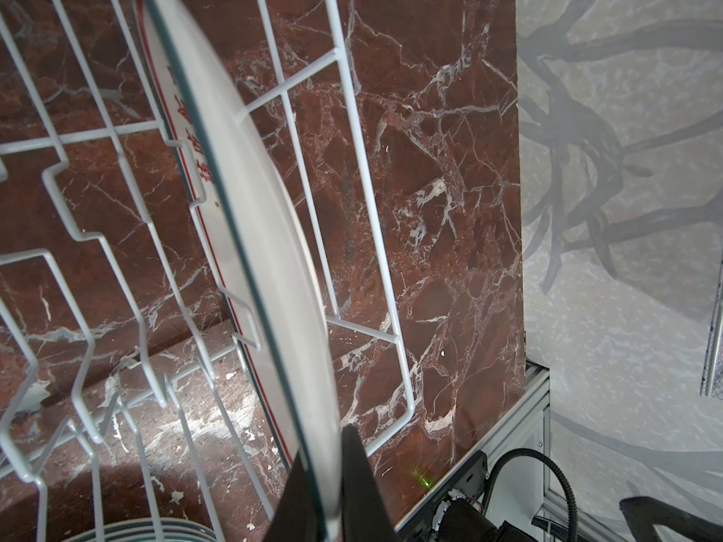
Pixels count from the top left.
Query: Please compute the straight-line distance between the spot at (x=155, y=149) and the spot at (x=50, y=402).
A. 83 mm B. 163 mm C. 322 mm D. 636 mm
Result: B. 163 mm
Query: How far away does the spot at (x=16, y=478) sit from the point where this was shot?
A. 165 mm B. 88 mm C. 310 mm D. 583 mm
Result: A. 165 mm
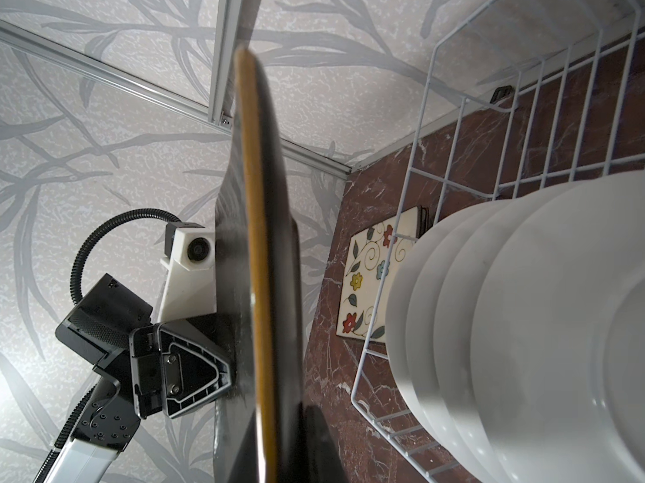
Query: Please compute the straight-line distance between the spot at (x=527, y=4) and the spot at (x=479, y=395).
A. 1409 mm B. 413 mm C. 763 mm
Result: B. 413 mm
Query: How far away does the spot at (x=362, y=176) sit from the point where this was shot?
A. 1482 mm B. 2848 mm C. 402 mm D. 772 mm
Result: D. 772 mm
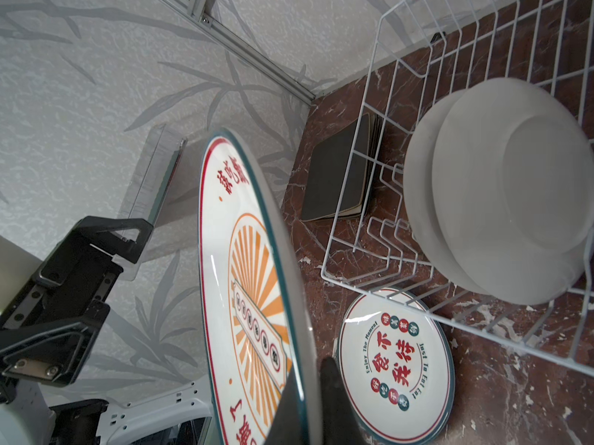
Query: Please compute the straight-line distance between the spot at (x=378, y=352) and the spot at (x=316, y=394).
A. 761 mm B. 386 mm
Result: B. 386 mm
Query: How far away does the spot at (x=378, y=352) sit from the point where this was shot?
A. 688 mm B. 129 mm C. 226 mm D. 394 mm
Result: D. 394 mm
